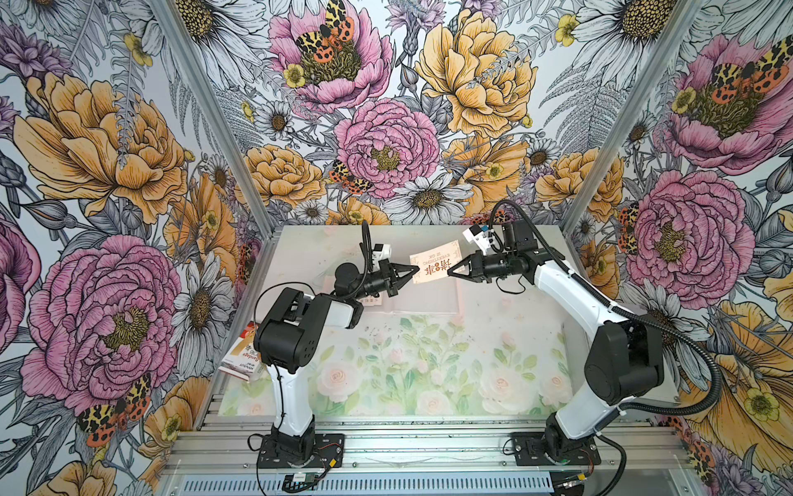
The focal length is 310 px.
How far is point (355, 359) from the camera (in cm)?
90.5
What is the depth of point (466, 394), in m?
0.844
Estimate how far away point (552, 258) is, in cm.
60.4
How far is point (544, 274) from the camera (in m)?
0.612
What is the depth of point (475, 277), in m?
0.751
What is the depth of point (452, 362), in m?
0.900
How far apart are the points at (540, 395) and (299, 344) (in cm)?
66.2
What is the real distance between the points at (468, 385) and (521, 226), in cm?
45.7
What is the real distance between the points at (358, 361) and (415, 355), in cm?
16.6
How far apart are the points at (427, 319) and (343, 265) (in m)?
0.358
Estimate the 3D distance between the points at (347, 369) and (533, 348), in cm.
54.9
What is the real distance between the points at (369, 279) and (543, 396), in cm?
55.7
